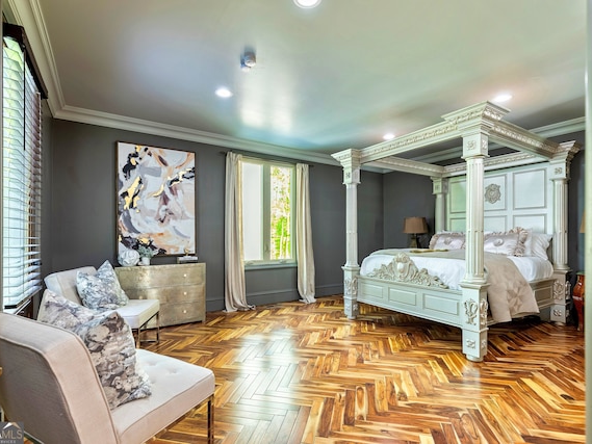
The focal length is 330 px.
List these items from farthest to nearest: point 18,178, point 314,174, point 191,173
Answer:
point 314,174, point 191,173, point 18,178

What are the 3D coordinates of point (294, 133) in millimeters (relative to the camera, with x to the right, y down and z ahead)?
(-16, -1239, 4591)

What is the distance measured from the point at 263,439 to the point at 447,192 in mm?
4947

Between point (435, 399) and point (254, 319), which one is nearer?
point (435, 399)

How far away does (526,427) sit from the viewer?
1.96 m

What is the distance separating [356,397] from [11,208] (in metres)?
2.41

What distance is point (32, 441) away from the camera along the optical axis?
1202 mm

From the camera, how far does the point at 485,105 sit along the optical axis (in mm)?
2905

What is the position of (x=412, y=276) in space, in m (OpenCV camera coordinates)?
(1.30, 0.61, 3.68)

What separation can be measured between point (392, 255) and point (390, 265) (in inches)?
9.8

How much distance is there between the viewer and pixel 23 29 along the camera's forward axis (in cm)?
186

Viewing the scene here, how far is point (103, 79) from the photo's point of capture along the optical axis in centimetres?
294

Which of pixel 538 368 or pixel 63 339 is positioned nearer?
pixel 63 339

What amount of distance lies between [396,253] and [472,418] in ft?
7.69

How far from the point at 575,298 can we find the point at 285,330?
335cm

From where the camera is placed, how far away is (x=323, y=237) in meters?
5.94

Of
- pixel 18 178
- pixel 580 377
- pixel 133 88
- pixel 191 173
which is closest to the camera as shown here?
pixel 18 178

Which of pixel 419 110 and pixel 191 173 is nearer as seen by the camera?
pixel 419 110

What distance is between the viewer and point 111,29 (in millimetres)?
2226

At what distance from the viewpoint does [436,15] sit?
210 centimetres

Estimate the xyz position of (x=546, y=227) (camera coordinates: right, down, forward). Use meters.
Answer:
(3.27, 0.07, 4.33)

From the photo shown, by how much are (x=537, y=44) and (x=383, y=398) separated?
9.08ft

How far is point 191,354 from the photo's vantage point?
10.1ft
